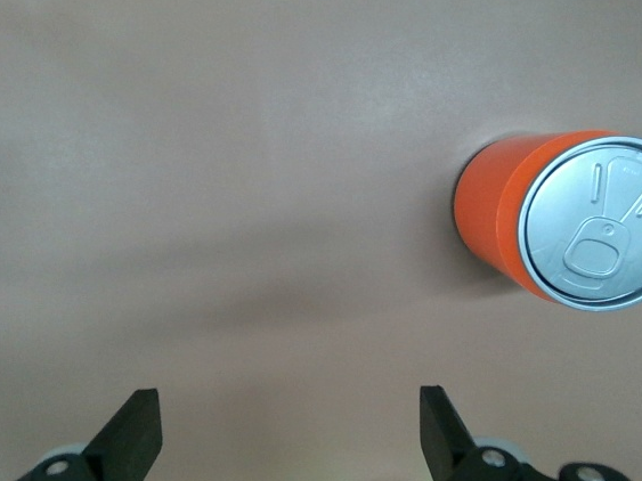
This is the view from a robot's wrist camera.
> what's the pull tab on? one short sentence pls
The pull tab is on the silver lid of the orange can.
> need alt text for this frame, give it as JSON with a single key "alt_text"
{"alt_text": "Wrist camera view of an orange can with a silver pull-tab lid on a plain beige-grey surface, with two black gripper fingers at the bottom edge."}
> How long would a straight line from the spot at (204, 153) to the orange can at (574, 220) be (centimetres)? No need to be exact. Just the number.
46
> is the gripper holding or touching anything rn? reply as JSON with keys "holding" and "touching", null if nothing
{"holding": null, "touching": null}
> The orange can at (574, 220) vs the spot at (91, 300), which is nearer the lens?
orange can at (574, 220)
